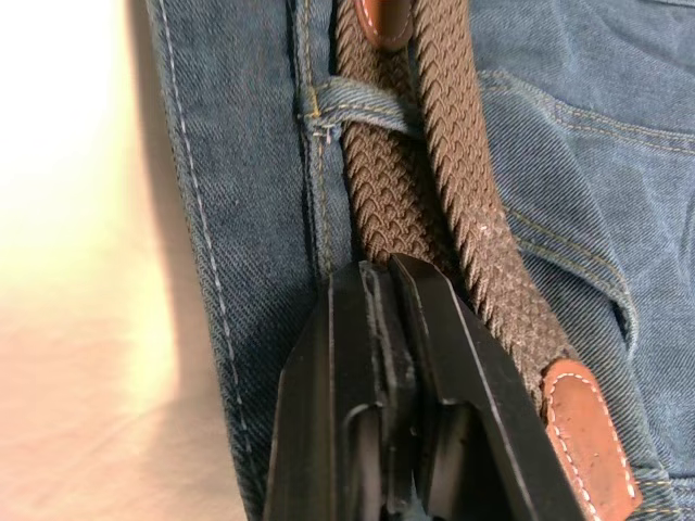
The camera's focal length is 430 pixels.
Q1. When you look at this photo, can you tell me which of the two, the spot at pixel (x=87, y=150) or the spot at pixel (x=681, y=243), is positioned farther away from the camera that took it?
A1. the spot at pixel (x=681, y=243)

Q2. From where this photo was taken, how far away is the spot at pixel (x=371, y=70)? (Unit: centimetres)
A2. ~10.9 cm

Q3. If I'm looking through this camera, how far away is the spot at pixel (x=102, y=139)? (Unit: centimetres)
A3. ~9.2 cm

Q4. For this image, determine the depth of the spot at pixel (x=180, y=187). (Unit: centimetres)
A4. ~9.0 cm

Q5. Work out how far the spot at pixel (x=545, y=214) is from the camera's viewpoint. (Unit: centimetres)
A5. ~12.0 cm

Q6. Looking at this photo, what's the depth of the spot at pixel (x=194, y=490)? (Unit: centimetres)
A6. ~8.6 cm

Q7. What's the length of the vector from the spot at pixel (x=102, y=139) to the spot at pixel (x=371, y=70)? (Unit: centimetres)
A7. ~6.6 cm

